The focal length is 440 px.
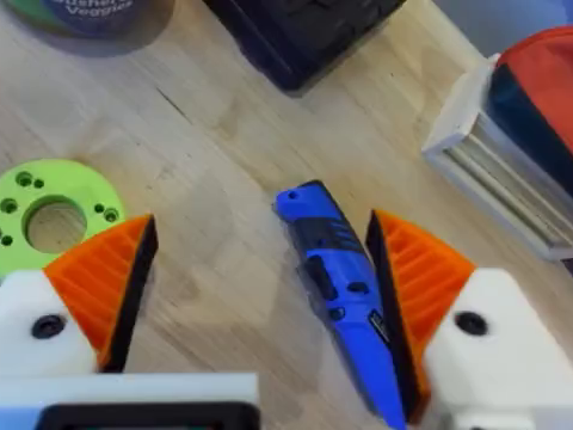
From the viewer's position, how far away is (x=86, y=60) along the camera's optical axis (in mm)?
318

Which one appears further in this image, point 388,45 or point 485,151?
point 388,45

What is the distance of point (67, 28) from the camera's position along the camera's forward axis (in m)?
0.294

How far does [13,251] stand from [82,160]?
8.0cm

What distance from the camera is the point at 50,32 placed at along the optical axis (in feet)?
1.007

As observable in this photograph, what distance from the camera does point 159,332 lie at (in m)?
0.298

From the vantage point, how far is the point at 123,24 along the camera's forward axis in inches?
12.53

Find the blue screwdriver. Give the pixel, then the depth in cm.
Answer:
(345, 288), 32.4 cm

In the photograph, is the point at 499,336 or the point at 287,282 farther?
the point at 287,282

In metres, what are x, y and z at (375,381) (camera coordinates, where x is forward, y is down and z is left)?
(0.328, 0.122, -0.065)

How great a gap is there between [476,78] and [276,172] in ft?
0.753

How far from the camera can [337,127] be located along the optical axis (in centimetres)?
40.3

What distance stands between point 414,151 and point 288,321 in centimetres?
21.3

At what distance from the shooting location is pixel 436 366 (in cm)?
11.1

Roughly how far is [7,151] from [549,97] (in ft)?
1.382

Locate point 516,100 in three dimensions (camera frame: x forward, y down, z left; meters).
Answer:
(0.392, -0.099, -0.198)

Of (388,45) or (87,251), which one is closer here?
(87,251)

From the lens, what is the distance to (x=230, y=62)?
1.216 feet
